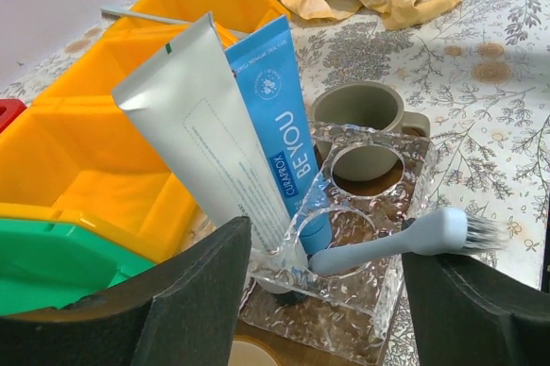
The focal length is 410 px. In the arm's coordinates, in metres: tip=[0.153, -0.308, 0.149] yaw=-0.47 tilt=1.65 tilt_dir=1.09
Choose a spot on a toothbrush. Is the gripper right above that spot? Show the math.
Toothbrush: pixel (443, 233)
Where the gripper would land: (340, 273)
Offset right in the image ~ 0.036 m
Offset up in the image ~ -0.028 m (as if seen from straight overhead; perspective puts the point's pixel above the landing spot)
Image right, in the arm's axes = (cos(yaw), sin(yaw)) = (cos(-0.47), sin(-0.47)) = (0.892, -0.453)
Image up, in the arm's axes = (-sin(yaw), cos(yaw)) = (0.453, 0.892)
Move = offset right * image right + offset up * image up = 0.036 * (0.892, -0.453) + (-0.028) * (0.453, 0.892) = (0.019, -0.041) m
Target = tip + move = (0.153, -0.308) + (0.019, -0.041) = (0.172, -0.349) m
Length of the move = sqrt(0.019**2 + (-0.041)**2) = 0.045 m
Lined up (within 0.02 m)? 0.045 >= 0.02, so no
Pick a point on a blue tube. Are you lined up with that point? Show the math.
Blue tube: pixel (262, 61)
Where the gripper would land: (340, 273)
Offset right in the image ~ -0.025 m
Offset up in the image ~ 0.071 m
Image right, in the arm's axes = (cos(yaw), sin(yaw)) = (cos(-0.47), sin(-0.47)) = (0.892, -0.453)
Image up, in the arm's axes = (-sin(yaw), cos(yaw)) = (0.453, 0.892)
Move = offset right * image right + offset up * image up = -0.025 * (0.892, -0.453) + 0.071 * (0.453, 0.892) = (0.010, 0.075) m
Target = tip + move = (0.153, -0.308) + (0.010, 0.075) = (0.163, -0.233) m
Length of the move = sqrt(0.010**2 + 0.075**2) = 0.076 m
Lined up (within 0.02 m)? 0.076 >= 0.02, so no
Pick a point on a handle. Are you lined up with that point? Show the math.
Handle: pixel (415, 120)
Where the gripper would land: (340, 273)
Offset right in the image ~ 0.049 m
Offset up in the image ~ 0.131 m
Image right, in the arm's axes = (cos(yaw), sin(yaw)) = (cos(-0.47), sin(-0.47)) = (0.892, -0.453)
Image up, in the arm's axes = (-sin(yaw), cos(yaw)) = (0.453, 0.892)
Move = offset right * image right + offset up * image up = 0.049 * (0.892, -0.453) + 0.131 * (0.453, 0.892) = (0.103, 0.095) m
Target = tip + move = (0.153, -0.308) + (0.103, 0.095) = (0.256, -0.213) m
Length of the move = sqrt(0.103**2 + 0.095**2) = 0.140 m
Lined up (within 0.02 m)? 0.140 >= 0.02, so no
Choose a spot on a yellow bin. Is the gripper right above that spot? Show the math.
Yellow bin: pixel (70, 169)
Where the gripper would land: (340, 273)
Offset right in the image ~ -0.282 m
Offset up in the image ~ 0.192 m
Image right, in the arm's axes = (cos(yaw), sin(yaw)) = (cos(-0.47), sin(-0.47)) = (0.892, -0.453)
Image up, in the arm's axes = (-sin(yaw), cos(yaw)) = (0.453, 0.892)
Move = offset right * image right + offset up * image up = -0.282 * (0.892, -0.453) + 0.192 * (0.453, 0.892) = (-0.165, 0.299) m
Target = tip + move = (0.153, -0.308) + (-0.165, 0.299) = (-0.012, -0.009) m
Length of the move = sqrt((-0.165)**2 + 0.299**2) = 0.342 m
Lined up (within 0.02 m)? 0.342 >= 0.02, so no
